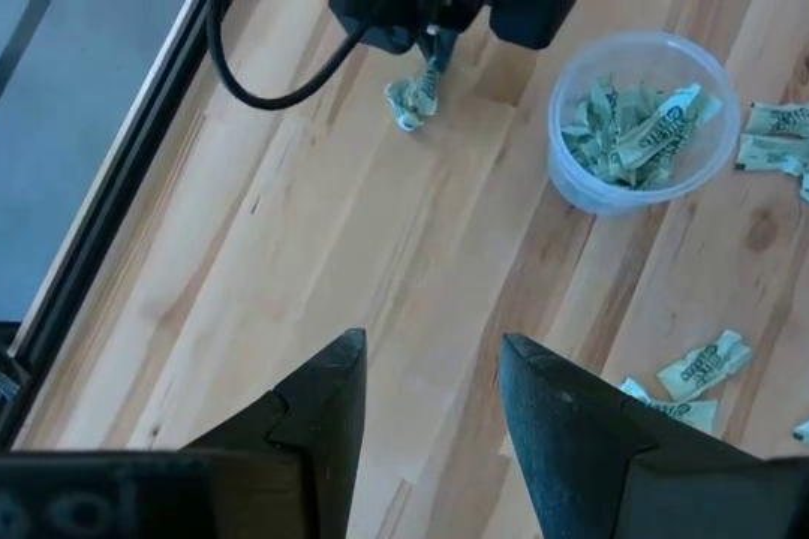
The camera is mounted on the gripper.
**Say whether the green-and-white packet at (713,361) is left of the gripper. Yes or no?**
No

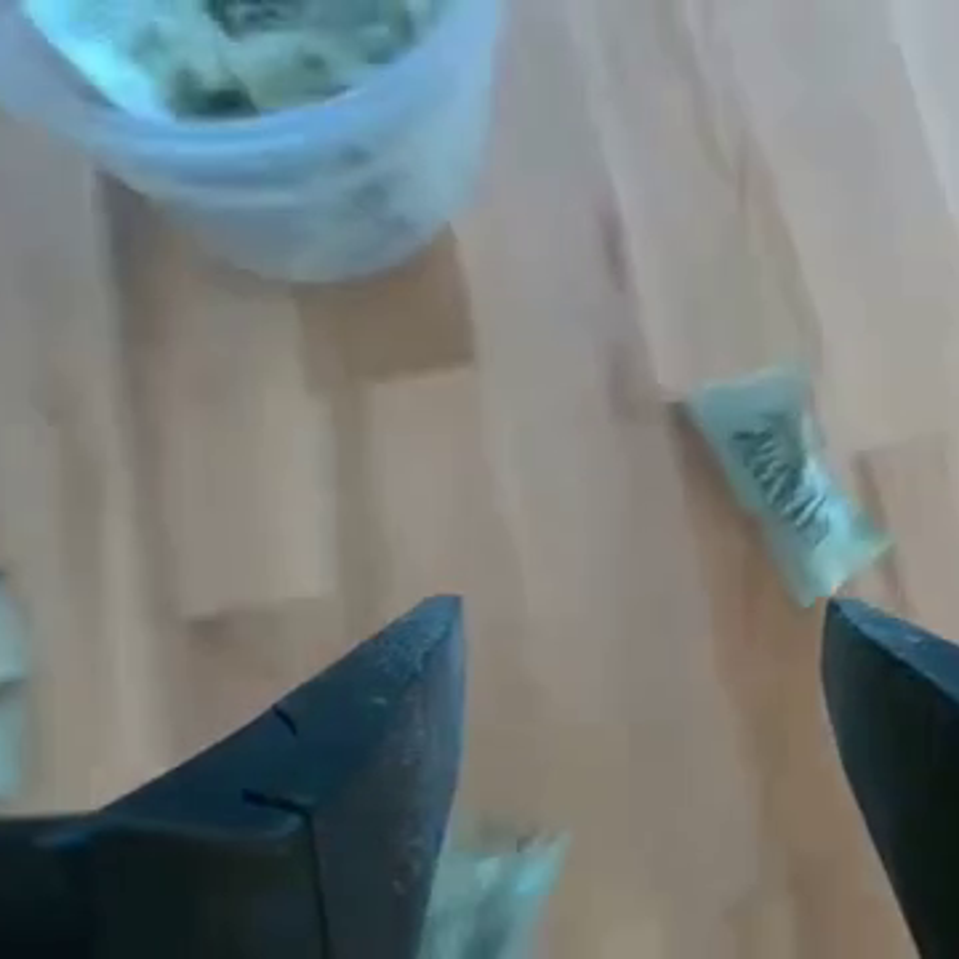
**Say whether the packet at (752,414) is left of the gripper. Yes or no?**
No

